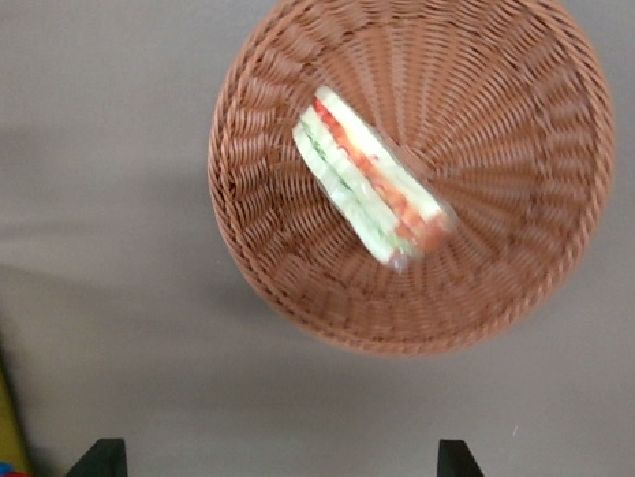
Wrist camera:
Between point <34, 308> and point <444, 114>, the greater distance from the camera belongs to point <34, 308>.
The scene depth at point <130, 219> is 45.8 centimeters.
Going straight from point <444, 114> to point <232, 272> covers 22.1 centimeters.
The straight-line distance between point <213, 67> and point <111, 66> is 8.0 centimeters.
Point <111, 66> lies at roughly 42.3 centimeters from the camera.
